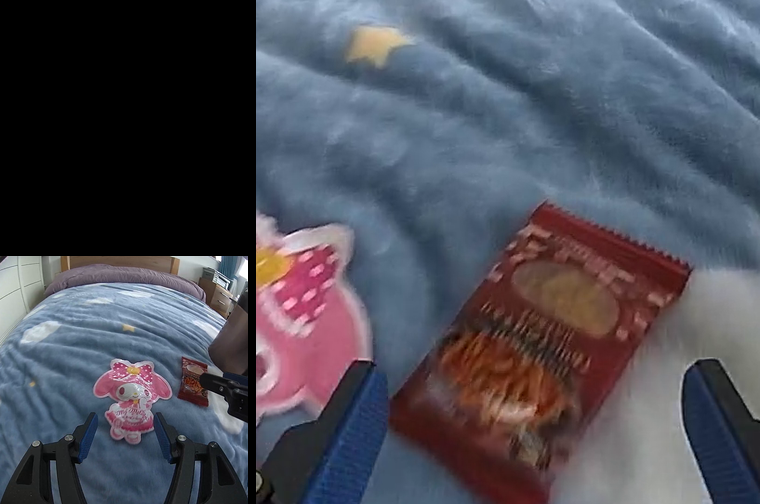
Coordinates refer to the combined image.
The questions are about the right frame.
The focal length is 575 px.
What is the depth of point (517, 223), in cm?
19.0
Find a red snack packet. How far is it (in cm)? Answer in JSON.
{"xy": [542, 360], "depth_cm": 15.9}
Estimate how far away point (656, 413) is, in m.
0.15
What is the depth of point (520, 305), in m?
0.17
